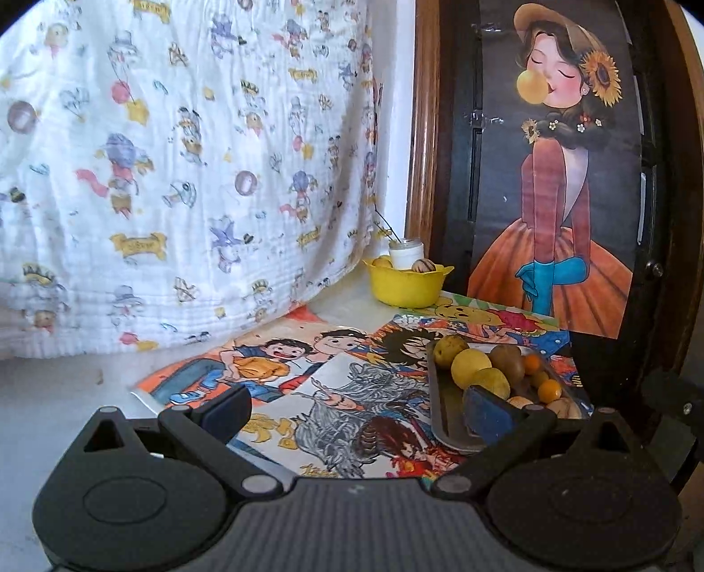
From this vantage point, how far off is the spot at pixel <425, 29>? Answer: ~76.6 centimeters.
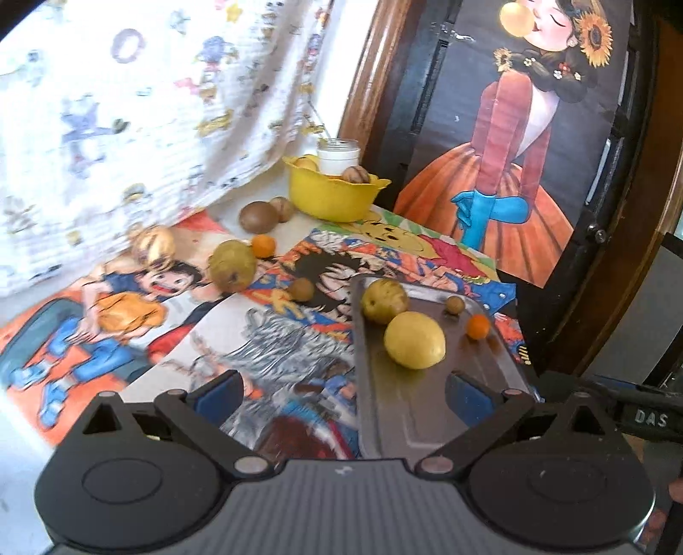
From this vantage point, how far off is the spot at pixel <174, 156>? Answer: ~28.6 centimeters.
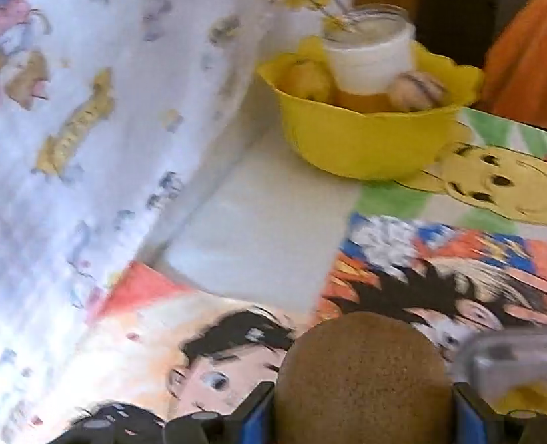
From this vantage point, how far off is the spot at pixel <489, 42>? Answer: ~71.0 centimeters.
